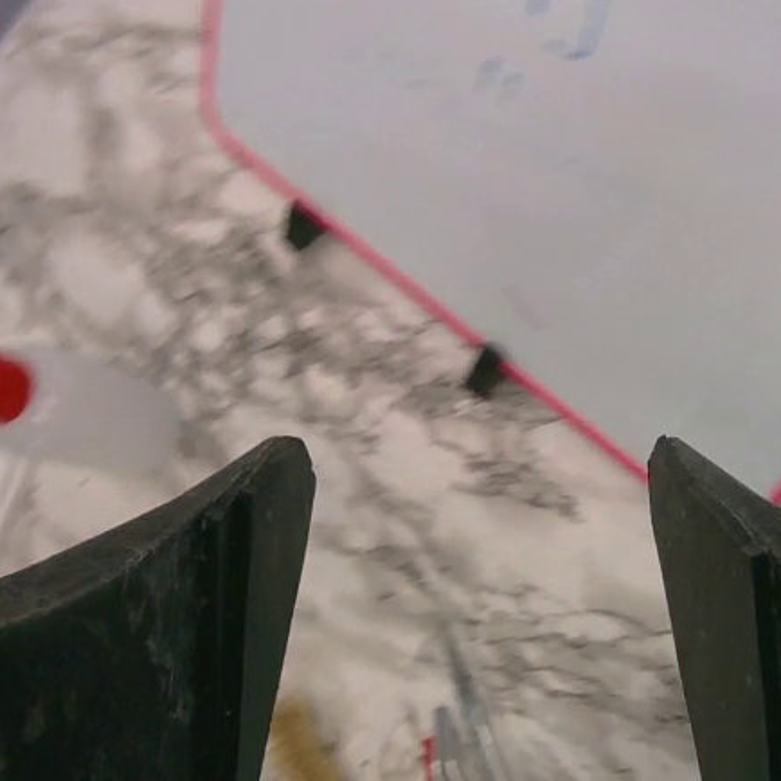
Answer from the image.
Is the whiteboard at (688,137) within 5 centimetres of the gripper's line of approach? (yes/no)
no
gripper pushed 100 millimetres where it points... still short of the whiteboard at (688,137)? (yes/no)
yes
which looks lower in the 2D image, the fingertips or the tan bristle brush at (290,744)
the tan bristle brush at (290,744)
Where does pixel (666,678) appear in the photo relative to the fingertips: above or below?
below
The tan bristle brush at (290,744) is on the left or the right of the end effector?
left
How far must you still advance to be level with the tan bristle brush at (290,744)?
about 0.026 metres
